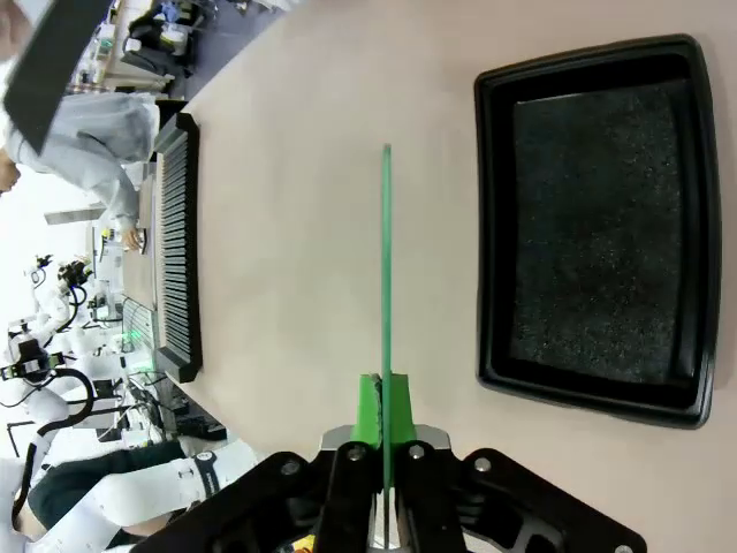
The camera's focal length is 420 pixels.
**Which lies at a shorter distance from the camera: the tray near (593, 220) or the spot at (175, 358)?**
the tray near (593, 220)

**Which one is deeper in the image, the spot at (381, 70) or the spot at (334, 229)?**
the spot at (334, 229)

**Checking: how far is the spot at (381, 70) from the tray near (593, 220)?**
roughly 0.226 meters

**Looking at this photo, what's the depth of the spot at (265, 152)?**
roughly 0.483 meters

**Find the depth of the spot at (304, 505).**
roughly 0.097 meters

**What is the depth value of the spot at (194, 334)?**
roughly 0.683 meters

